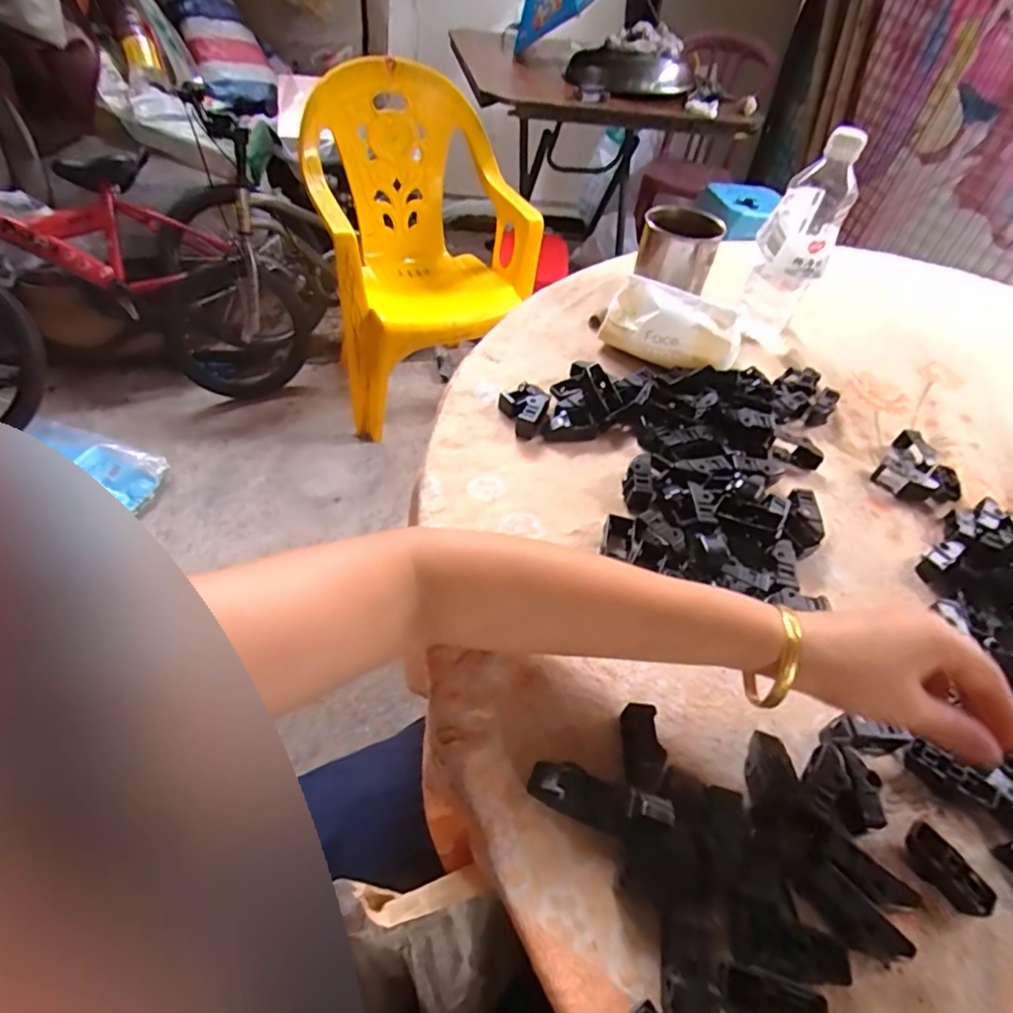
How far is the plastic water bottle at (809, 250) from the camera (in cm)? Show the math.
Edges: (866, 133), (741, 333)
Physical size ≈ 26.7 cm
Size in the image = √((866 - 741)² + (333 - 133)²) = 236 px
Focal length ≈ 560 px
Distance = focal length · physical size / size in the image = 560 · 26.7 / 236 = 63.4 cm
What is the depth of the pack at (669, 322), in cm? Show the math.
Edges: (608, 306), (739, 352)
Physical size ≈ 14.9 cm
Size in the image = √((739 - 608)² + (352 - 306)²) = 139 px
Distance = focal length · physical size / size in the image = 560 · 14.9 / 139 = 60.0 cm
